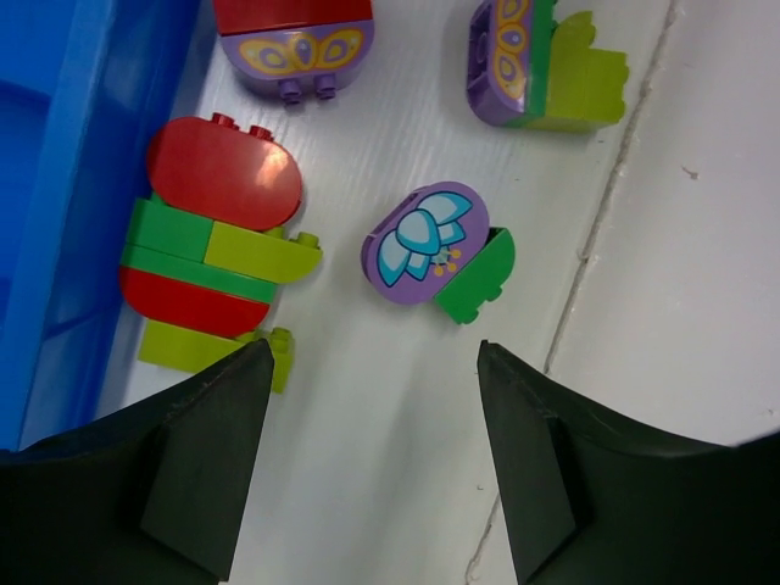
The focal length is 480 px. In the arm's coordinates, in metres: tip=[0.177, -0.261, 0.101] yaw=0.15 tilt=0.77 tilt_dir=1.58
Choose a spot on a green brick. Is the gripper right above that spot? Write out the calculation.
Green brick: pixel (141, 258)
Going straight down, the gripper lands at: (354, 309)
Gap right in the image ≈ -0.089 m
Gap up in the image ≈ 0.028 m
Image right, in the arm's axes = (cos(yaw), sin(yaw)) = (cos(0.15), sin(0.15)) = (0.989, 0.149)
Image up, in the arm's axes = (-sin(yaw), cos(yaw)) = (-0.149, 0.989)
Move = gap right × image right + gap up × image up = -0.089 × (0.989, 0.149) + 0.028 × (-0.149, 0.989) = (-0.092, 0.014) m
Target = tip + move = (0.177, -0.261) + (-0.092, 0.014) = (0.085, -0.247) m
Length of the move = √((-0.092)² + 0.014²) = 0.093 m
Lined up (within 0.02 m)? 0.093 ≥ 0.02, so no
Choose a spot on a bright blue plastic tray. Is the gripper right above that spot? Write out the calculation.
Bright blue plastic tray: pixel (90, 67)
Going straight down, the gripper lands at: (354, 309)
Gap right in the image ≈ -0.080 m
Gap up in the image ≈ 0.085 m
Image right, in the arm's axes = (cos(yaw), sin(yaw)) = (cos(0.15), sin(0.15)) = (0.989, 0.149)
Image up, in the arm's axes = (-sin(yaw), cos(yaw)) = (-0.149, 0.989)
Move = gap right × image right + gap up × image up = -0.080 × (0.989, 0.149) + 0.085 × (-0.149, 0.989) = (-0.092, 0.072) m
Target = tip + move = (0.177, -0.261) + (-0.092, 0.072) = (0.085, -0.189) m
Length of the move = √((-0.092)² + 0.072²) = 0.117 m
Lined up (within 0.02 m)? 0.117 ≥ 0.02, so no
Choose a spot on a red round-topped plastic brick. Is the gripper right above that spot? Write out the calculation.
Red round-topped plastic brick: pixel (223, 173)
Going straight down, the gripper lands at: (354, 309)
Gap right in the image ≈ -0.054 m
Gap up in the image ≈ 0.063 m
Image right, in the arm's axes = (cos(yaw), sin(yaw)) = (cos(0.15), sin(0.15)) = (0.989, 0.149)
Image up, in the arm's axes = (-sin(yaw), cos(yaw)) = (-0.149, 0.989)
Move = gap right × image right + gap up × image up = -0.054 × (0.989, 0.149) + 0.063 × (-0.149, 0.989) = (-0.063, 0.054) m
Target = tip + move = (0.177, -0.261) + (-0.063, 0.054) = (0.114, -0.207) m
Length of the move = √((-0.063)² + 0.054²) = 0.083 m
Lined up (within 0.02 m)? 0.083 ≥ 0.02, so no
